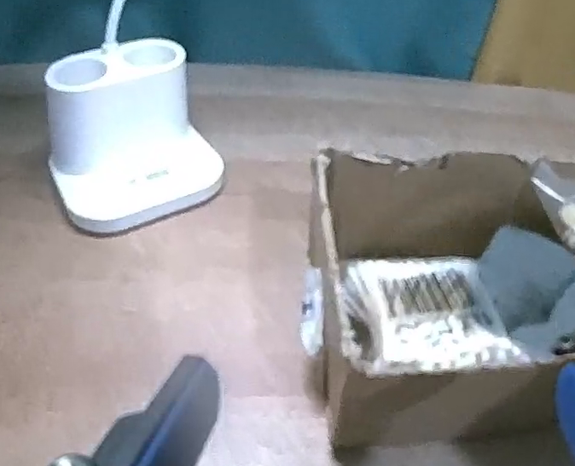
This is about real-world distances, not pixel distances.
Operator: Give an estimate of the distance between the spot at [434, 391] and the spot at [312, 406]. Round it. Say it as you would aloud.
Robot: three inches
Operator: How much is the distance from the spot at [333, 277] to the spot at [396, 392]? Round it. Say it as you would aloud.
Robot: two inches
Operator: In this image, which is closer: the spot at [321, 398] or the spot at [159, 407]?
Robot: the spot at [159, 407]
